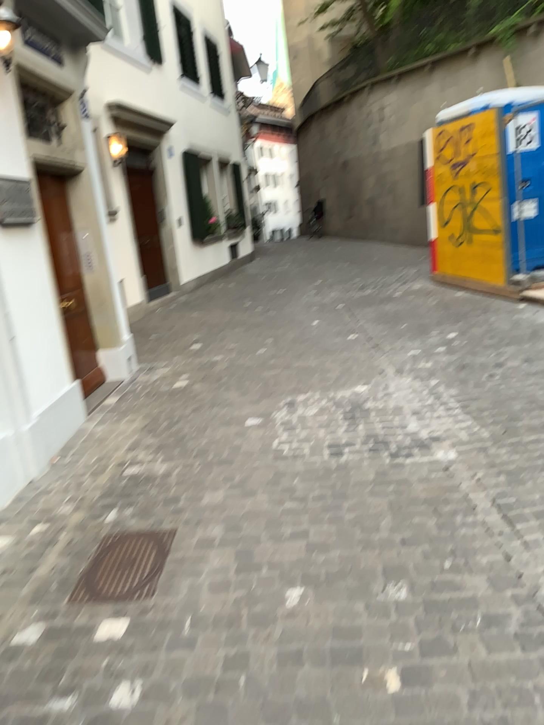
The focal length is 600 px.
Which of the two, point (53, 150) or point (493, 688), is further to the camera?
point (53, 150)

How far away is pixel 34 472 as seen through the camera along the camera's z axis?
364cm

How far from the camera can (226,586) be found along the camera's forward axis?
2.43 metres

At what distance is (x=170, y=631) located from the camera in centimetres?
220

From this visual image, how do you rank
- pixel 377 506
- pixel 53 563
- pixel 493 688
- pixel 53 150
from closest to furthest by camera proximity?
pixel 493 688
pixel 53 563
pixel 377 506
pixel 53 150

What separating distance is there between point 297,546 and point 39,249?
8.54ft

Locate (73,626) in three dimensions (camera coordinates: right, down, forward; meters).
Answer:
(-0.75, 1.00, 2.29)

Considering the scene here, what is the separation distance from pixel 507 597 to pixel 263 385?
2983 mm

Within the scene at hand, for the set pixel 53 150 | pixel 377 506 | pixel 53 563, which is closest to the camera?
pixel 53 563

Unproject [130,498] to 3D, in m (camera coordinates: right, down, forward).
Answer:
(-0.77, 0.74, 3.25)

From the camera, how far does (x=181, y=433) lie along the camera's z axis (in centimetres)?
410

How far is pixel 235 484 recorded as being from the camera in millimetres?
3295

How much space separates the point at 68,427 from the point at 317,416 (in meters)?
1.75

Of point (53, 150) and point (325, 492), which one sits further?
point (53, 150)

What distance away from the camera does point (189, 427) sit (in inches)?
165

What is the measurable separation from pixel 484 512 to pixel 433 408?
1447 mm

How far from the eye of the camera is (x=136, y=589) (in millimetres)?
2477

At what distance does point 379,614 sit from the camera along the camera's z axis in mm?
2178

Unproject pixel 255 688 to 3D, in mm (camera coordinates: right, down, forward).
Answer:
(-57, 1034, 1904)

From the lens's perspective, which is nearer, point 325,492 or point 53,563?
point 53,563

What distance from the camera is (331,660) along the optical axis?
6.53 feet

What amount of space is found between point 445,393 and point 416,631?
8.43 ft

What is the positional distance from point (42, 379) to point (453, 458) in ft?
8.55
